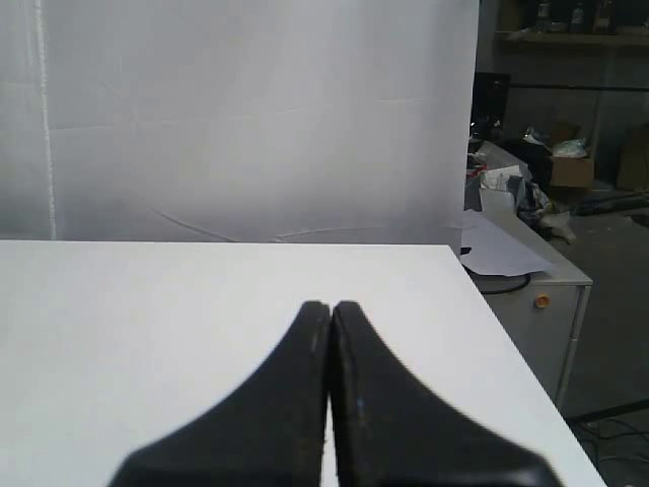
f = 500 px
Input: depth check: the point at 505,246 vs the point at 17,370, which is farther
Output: The point at 505,246.
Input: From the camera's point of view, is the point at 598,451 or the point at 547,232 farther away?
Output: The point at 547,232.
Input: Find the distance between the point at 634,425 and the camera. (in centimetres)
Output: 155.5 centimetres.
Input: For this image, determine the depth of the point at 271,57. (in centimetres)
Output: 74.5 centimetres.
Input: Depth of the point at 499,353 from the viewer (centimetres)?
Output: 49.5 centimetres.
